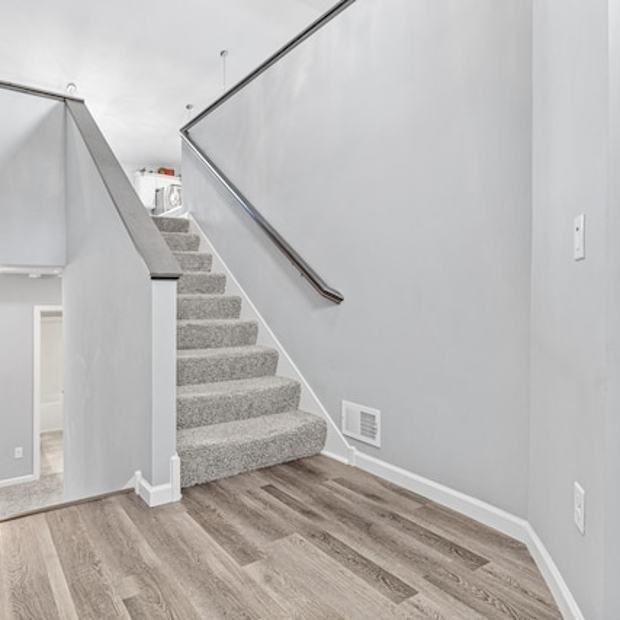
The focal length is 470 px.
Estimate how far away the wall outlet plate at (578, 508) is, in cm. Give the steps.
Edges: (579, 483), (578, 532)
Real size ≈ 13.5 cm
Apparent size = √((579 - 578)² + (532 - 483)²) = 49 px
Depth = focal length × real size / apparent size = 470 × 13.5 / 49 = 129.5 cm
